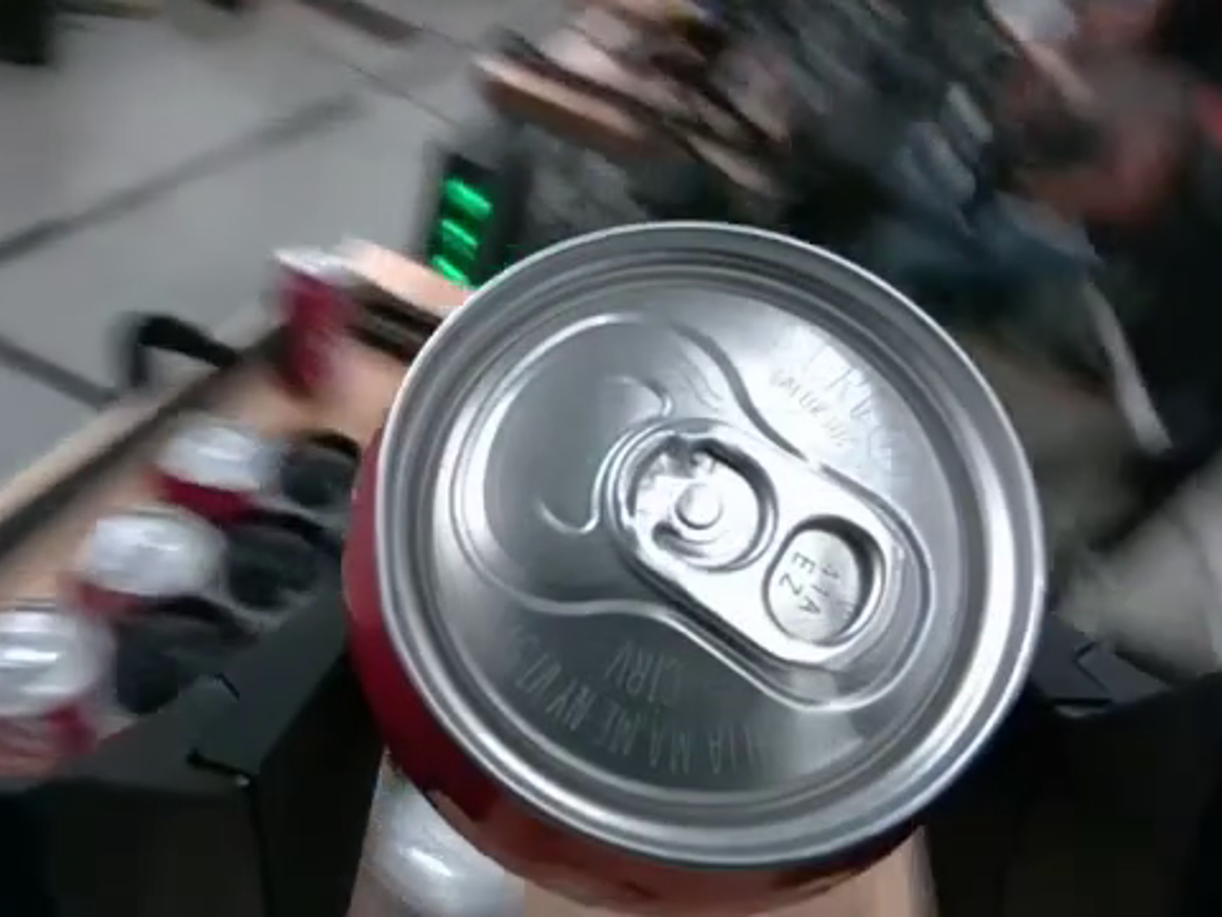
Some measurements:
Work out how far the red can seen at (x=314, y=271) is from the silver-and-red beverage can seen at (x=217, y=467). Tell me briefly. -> Looks like 11 inches.
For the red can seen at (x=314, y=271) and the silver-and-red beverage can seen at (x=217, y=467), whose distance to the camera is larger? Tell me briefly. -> I think the red can.
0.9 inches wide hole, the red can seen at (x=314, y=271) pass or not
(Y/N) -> N
